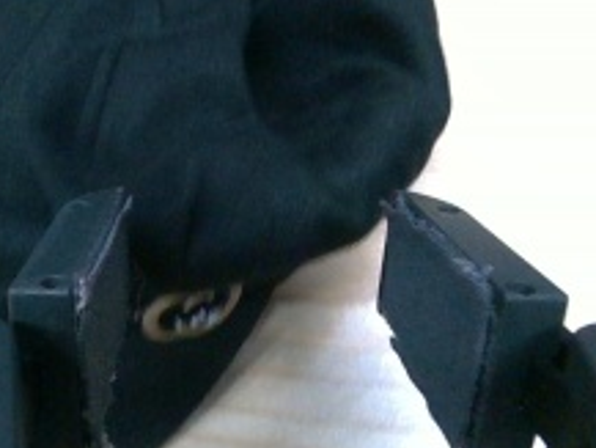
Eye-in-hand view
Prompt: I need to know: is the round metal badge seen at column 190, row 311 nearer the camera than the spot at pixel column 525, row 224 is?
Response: yep

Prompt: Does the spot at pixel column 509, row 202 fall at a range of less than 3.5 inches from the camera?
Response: nope

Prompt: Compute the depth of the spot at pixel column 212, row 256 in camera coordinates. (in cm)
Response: around 10 centimetres

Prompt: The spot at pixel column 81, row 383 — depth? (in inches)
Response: around 3 inches

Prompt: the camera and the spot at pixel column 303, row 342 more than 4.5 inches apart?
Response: yep

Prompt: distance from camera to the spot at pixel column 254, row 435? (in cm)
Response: around 15 centimetres

